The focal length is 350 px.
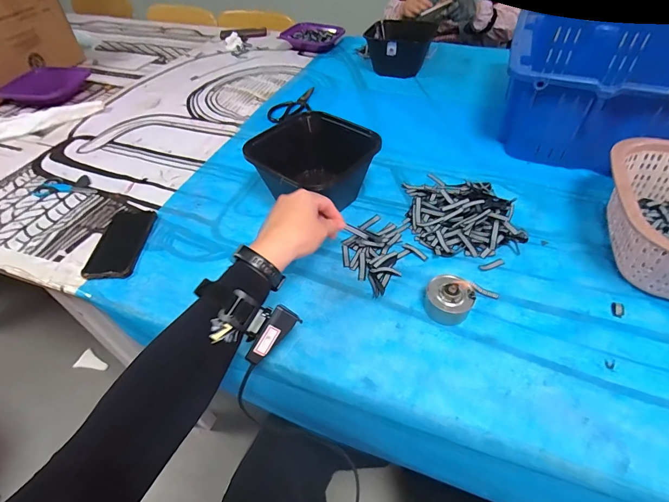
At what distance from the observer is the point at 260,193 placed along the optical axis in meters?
0.662

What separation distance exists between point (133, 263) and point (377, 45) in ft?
2.764

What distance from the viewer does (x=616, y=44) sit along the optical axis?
0.819 metres

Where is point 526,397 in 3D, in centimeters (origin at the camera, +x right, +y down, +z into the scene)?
(21.7, 16.6, 40.0)

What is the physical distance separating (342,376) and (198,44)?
1.363 metres

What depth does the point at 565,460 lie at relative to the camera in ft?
1.174

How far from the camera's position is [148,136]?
83.7cm

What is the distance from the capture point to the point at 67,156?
0.807 meters

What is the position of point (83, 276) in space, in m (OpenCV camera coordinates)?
(-0.378, 0.039, 0.533)

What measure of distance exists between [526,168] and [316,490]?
684 mm

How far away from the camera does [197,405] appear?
0.368 metres

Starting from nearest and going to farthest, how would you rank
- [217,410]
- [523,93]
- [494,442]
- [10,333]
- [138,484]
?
1. [138,484]
2. [494,442]
3. [523,93]
4. [217,410]
5. [10,333]

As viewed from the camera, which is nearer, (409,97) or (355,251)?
(355,251)

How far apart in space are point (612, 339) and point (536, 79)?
1.364ft

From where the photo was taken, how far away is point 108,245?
1.884 ft

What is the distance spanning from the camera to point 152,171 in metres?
0.726

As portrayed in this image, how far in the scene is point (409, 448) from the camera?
1.507ft

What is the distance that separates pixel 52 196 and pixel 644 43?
131.2 centimetres

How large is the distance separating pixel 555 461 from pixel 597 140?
0.534 metres

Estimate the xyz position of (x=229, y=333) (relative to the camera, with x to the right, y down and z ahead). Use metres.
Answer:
(-0.109, 0.085, 0.368)

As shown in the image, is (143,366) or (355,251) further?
(355,251)

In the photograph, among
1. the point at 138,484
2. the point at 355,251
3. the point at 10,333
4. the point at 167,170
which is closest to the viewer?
the point at 138,484

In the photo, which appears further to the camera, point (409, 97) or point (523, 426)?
point (409, 97)
